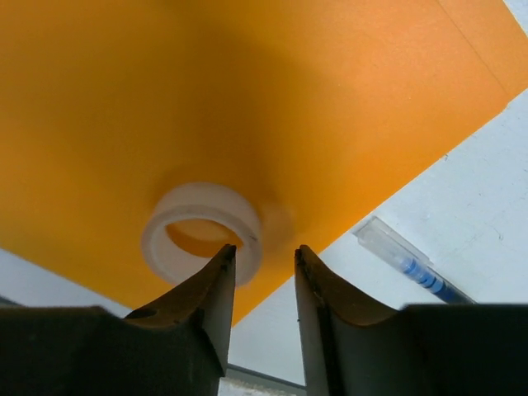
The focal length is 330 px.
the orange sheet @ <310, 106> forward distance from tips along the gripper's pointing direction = 2.8 centimeters.
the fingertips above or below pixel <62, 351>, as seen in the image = Above.
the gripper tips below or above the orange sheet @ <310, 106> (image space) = Below.
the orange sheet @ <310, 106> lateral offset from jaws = 1.9 centimeters right.
